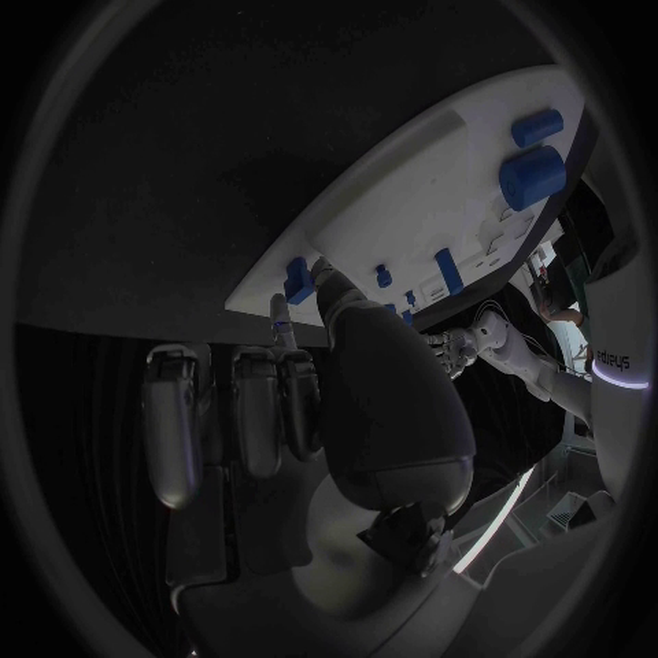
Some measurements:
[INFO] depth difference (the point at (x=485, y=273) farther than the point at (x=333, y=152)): 0.216 m
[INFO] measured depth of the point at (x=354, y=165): 0.090 m
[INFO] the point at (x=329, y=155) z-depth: 0.084 m
